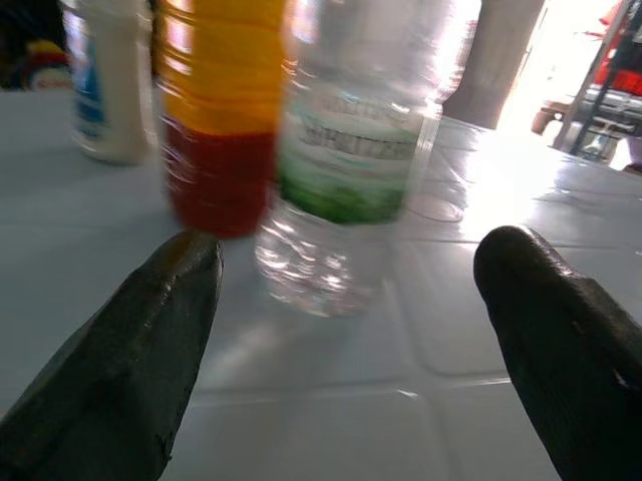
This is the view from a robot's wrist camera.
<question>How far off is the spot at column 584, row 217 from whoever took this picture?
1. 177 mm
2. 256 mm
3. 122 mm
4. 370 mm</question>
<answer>4</answer>
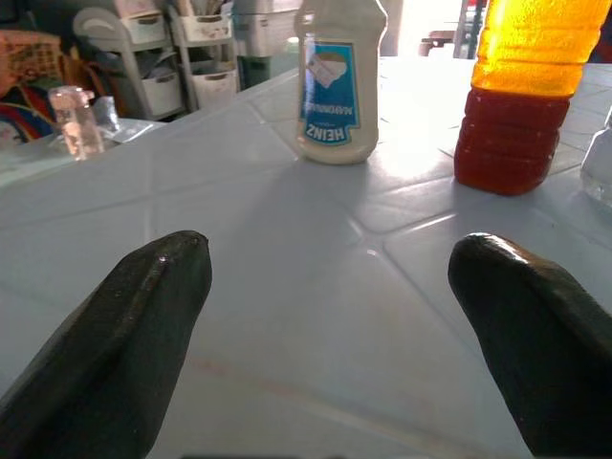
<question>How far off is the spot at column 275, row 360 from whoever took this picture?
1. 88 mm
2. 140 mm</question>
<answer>2</answer>
